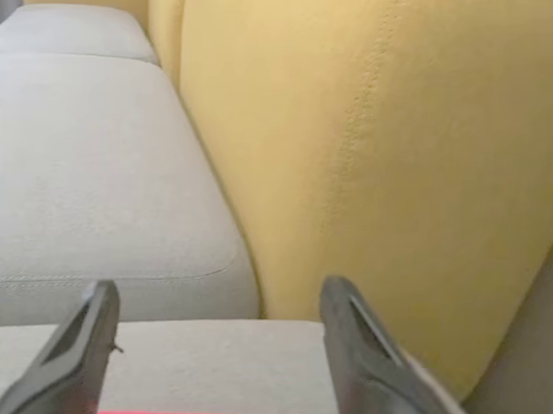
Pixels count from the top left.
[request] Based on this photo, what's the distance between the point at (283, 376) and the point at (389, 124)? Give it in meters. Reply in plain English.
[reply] Around 0.243 m.
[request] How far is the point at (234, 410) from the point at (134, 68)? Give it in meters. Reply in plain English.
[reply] About 1.168 m, straight-line.
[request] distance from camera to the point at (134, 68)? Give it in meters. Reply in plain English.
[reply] It's roughly 1.333 m from the lens.
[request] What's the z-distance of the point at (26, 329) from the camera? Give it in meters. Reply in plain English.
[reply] About 0.407 m.
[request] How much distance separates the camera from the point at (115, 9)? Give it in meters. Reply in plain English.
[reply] It's 2.470 m away.
